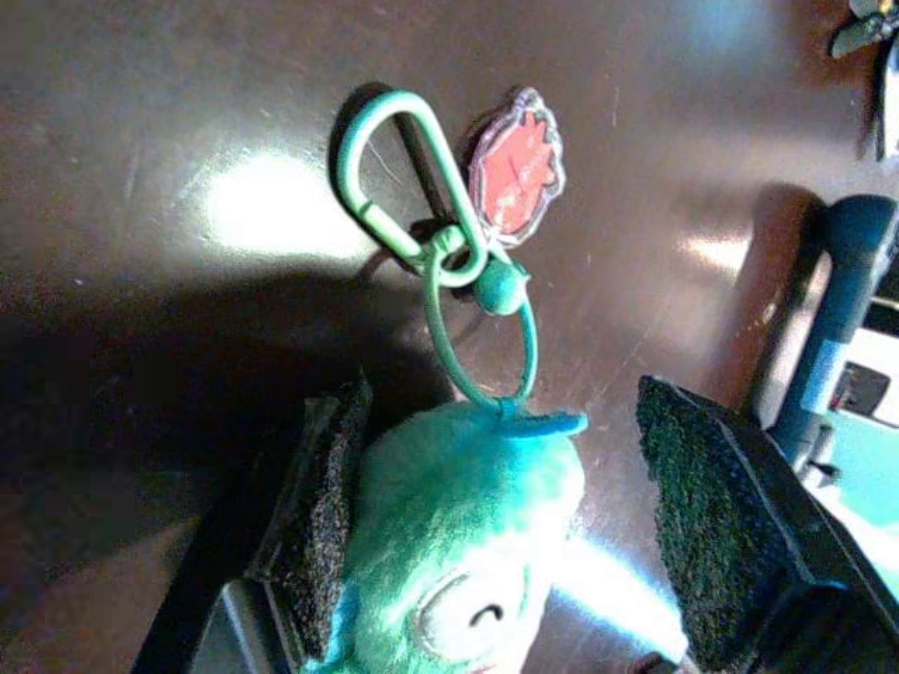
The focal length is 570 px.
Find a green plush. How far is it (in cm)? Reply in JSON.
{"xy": [469, 492], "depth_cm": 9.2}
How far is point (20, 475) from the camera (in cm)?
7.4
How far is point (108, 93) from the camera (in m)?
0.07
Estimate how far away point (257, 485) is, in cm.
7.3
